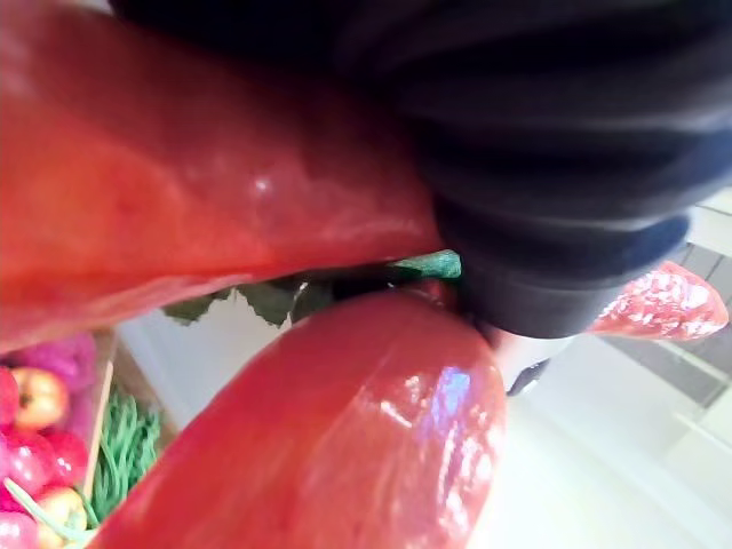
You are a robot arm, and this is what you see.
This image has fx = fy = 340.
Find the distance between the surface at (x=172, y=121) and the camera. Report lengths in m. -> 0.064 m.
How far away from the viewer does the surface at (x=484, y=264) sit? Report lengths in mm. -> 78 mm.
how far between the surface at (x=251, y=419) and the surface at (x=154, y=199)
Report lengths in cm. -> 4.6 cm.
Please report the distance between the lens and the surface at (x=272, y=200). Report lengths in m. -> 0.077 m.
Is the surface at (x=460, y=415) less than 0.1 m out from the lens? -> Yes.
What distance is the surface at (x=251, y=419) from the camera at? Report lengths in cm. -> 6.2 cm.
